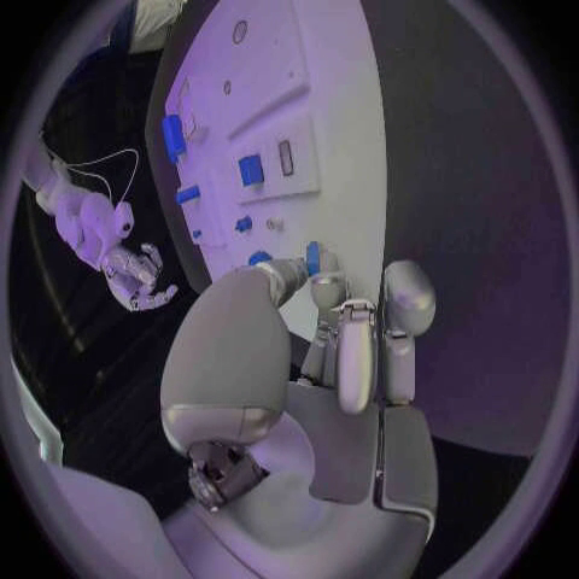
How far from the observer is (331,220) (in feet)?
0.436

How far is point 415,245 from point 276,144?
0.128 meters

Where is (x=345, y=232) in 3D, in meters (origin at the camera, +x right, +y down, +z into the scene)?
(0.044, -0.038, 0.130)

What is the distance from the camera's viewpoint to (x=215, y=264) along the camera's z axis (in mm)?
348

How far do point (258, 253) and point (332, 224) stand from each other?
0.105 m

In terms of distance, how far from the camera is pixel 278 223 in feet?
0.541

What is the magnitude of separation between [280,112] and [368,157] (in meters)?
0.080

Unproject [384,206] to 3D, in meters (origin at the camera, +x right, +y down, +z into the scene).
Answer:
(0.066, -0.047, 0.101)

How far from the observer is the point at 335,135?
0.096 metres

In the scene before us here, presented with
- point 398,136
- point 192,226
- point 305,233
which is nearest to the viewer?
point 398,136

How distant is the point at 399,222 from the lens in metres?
0.099

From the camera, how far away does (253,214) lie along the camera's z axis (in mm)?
189

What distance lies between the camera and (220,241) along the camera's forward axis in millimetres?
263

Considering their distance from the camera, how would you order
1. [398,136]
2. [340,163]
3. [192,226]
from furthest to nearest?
1. [192,226]
2. [340,163]
3. [398,136]

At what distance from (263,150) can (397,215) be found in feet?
0.399

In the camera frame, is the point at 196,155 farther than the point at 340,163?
Yes

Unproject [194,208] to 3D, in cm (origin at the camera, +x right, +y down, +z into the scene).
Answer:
(-18.8, -12.5, 27.0)

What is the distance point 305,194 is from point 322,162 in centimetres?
2.9

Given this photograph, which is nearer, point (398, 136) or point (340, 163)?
point (398, 136)

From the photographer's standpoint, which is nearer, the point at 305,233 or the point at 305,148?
the point at 305,148

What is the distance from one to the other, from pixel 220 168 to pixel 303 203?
5.24 inches

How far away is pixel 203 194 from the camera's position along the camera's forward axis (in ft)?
0.760

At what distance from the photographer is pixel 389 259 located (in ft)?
0.381
